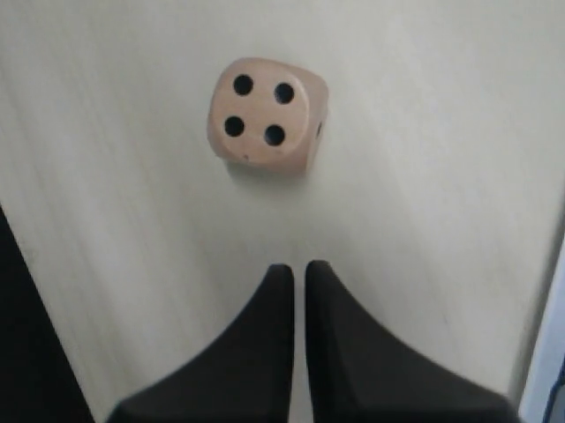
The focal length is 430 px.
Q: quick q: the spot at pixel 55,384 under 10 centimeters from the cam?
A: No
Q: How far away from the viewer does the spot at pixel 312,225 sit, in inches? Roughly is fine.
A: 6 inches or so.
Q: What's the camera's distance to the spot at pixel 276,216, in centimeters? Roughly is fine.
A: Maybe 16 centimeters.
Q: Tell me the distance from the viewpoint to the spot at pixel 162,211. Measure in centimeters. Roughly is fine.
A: Roughly 17 centimeters.
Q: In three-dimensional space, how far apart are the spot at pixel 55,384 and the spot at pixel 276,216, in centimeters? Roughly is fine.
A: approx 11 centimeters
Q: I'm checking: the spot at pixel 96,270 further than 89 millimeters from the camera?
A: Yes
